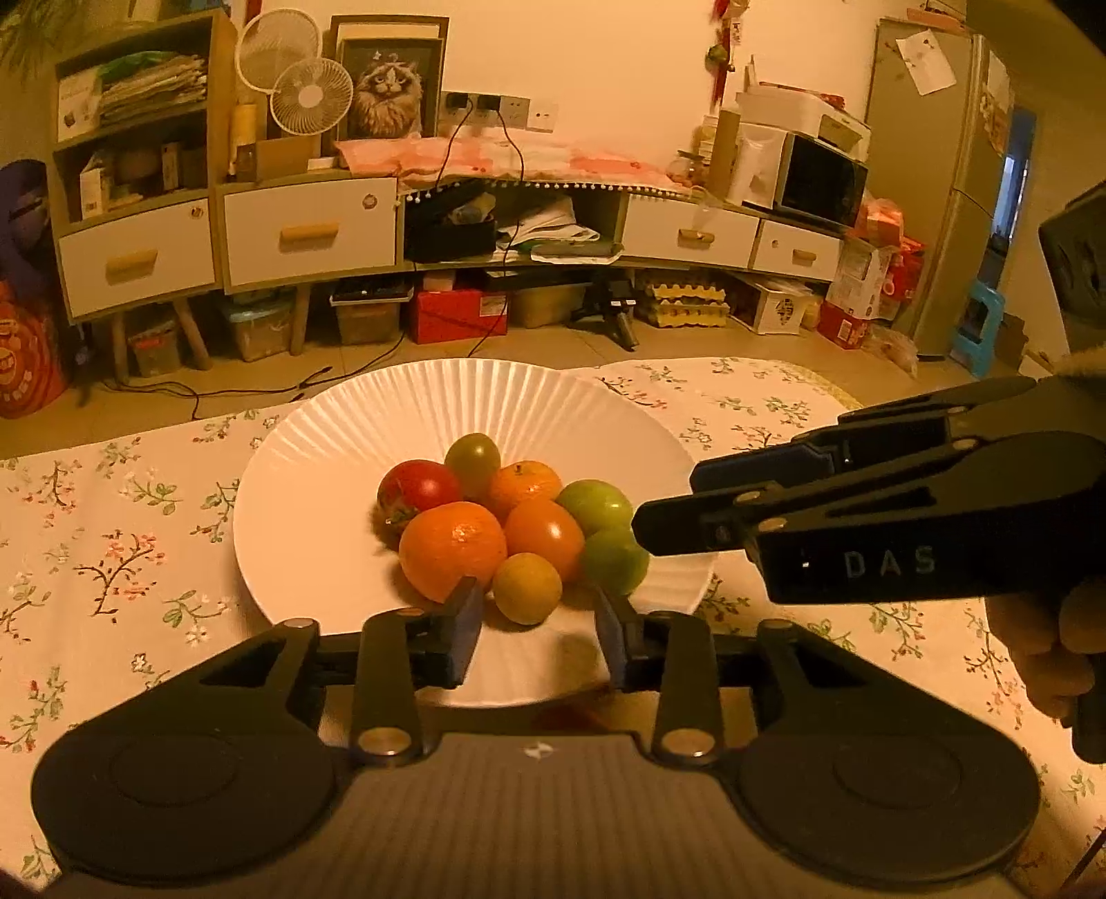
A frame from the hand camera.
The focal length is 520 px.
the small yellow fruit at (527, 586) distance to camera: 18.1 cm
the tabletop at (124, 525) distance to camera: 21.3 cm
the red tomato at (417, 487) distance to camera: 21.7 cm
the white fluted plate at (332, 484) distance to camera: 23.5 cm
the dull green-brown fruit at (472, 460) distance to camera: 24.9 cm
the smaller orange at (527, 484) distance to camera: 23.2 cm
